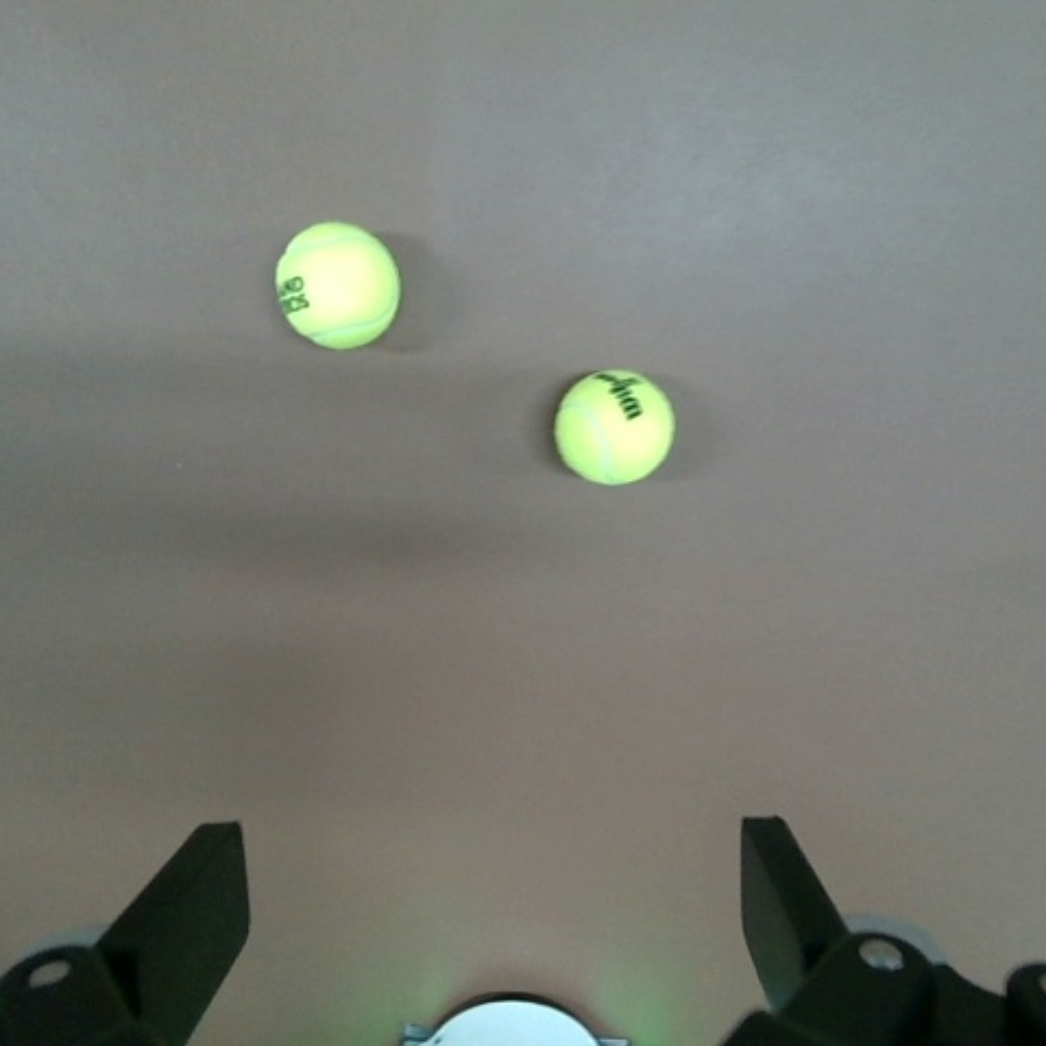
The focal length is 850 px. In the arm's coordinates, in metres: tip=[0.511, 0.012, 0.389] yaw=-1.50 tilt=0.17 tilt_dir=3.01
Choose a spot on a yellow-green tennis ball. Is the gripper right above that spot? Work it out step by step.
Yellow-green tennis ball: pixel (334, 277)
Spot straight below the gripper: (547, 449)
Error right in the picture ≈ -0.111 m
Error up in the picture ≈ 0.106 m
Picture right, in the arm's axes = (cos(yaw), sin(yaw)) = (cos(-1.50), sin(-1.50)) = (0.071, -0.997)
Picture up, in the arm's axes = (-sin(yaw), cos(yaw)) = (0.997, 0.071)
Move = error right × picture right + error up × picture up = -0.111 × (0.071, -0.997) + 0.106 × (0.997, 0.071) = (0.098, 0.118) m
New position = tip + move = (0.511, 0.012) + (0.098, 0.118) = (0.609, 0.130) m
Distance to move = √(0.098² + 0.118²) = 0.153 m
Lined up (within 0.02 m)? 0.153 ≥ 0.02, so no
